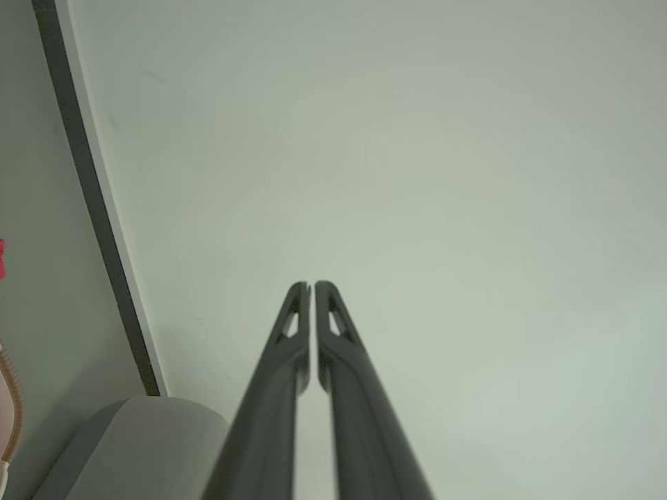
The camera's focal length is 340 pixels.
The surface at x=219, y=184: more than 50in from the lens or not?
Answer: no
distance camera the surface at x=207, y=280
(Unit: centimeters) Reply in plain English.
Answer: The distance from the camera to the surface at x=207, y=280 is 78.4cm.
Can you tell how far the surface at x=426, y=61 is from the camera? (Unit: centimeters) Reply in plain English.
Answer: The surface at x=426, y=61 lies at roughly 61.2cm from the camera.
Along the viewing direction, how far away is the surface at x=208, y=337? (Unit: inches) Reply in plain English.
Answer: In this image, the depth of the surface at x=208, y=337 is roughly 33.8in.
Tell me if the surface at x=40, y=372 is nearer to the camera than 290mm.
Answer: no
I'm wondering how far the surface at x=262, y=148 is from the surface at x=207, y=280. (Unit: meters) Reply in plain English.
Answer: Measured point to point, the surface at x=207, y=280 and the surface at x=262, y=148 are 0.341m apart.
